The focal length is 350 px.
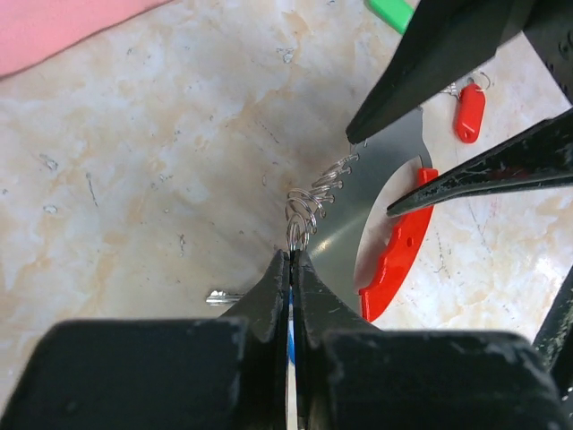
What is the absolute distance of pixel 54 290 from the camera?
17.5 cm

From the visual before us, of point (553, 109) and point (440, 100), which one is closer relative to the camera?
point (440, 100)

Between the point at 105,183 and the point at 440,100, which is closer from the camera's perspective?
the point at 105,183

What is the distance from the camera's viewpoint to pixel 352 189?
8.68 inches

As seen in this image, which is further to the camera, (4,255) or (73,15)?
(73,15)

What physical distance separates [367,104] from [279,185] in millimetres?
88

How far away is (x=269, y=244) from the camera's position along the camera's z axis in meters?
0.21

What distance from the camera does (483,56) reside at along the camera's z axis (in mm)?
134

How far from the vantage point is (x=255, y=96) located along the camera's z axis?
22.0 centimetres

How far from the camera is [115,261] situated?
0.18 metres

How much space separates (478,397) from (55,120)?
0.22 m

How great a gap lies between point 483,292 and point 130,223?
0.773 ft

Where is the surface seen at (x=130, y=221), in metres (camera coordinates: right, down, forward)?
(-0.088, 0.003, 0.190)

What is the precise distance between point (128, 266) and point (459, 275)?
21.2 cm

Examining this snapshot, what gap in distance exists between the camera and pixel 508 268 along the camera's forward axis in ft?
0.83

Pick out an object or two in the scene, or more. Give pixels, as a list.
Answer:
- keyring [367,193]

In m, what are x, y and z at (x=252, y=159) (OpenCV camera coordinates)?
(-0.023, -0.034, 0.213)

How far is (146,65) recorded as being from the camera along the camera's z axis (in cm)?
20.4
